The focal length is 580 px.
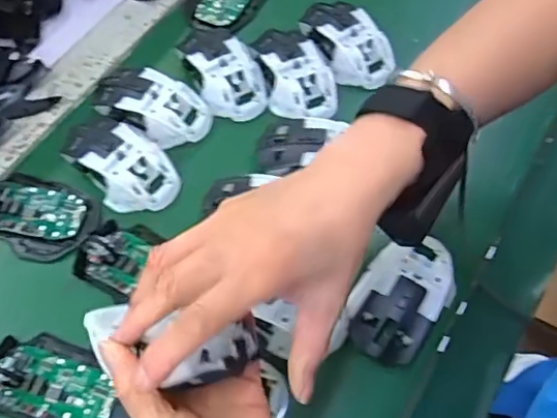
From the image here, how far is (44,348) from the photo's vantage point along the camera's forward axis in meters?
0.442

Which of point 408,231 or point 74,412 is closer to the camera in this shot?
point 408,231

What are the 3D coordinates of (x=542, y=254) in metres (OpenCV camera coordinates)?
(0.224, 0.038, 0.499)

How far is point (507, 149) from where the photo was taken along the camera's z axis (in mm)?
553

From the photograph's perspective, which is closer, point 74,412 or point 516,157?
point 74,412

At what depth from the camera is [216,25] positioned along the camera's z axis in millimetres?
606

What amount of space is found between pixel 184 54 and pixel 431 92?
31.7cm

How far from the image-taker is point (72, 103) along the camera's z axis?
56.2cm

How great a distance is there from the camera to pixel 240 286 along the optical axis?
0.886 ft

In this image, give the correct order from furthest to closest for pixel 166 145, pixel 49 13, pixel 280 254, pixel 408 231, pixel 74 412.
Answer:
pixel 49 13 → pixel 166 145 → pixel 74 412 → pixel 408 231 → pixel 280 254

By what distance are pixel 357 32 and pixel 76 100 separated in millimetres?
284

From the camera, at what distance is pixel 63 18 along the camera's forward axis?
2.009ft

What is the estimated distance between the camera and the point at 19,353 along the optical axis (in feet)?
1.433

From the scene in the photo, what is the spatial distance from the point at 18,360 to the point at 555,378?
36.7 centimetres

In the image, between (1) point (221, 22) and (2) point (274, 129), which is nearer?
(2) point (274, 129)

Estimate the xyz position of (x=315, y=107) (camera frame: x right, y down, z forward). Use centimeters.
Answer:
(3.5, -9.7, 55.1)

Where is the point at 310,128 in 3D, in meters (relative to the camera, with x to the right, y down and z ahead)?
(0.028, -0.071, 0.512)

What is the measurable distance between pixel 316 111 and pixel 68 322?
0.290 meters

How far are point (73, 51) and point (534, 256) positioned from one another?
48.7 cm

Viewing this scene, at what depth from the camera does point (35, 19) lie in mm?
615

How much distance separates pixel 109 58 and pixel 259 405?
40.1 centimetres

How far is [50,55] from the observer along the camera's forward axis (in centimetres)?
59.0

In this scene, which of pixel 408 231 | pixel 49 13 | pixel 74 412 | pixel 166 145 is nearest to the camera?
pixel 408 231
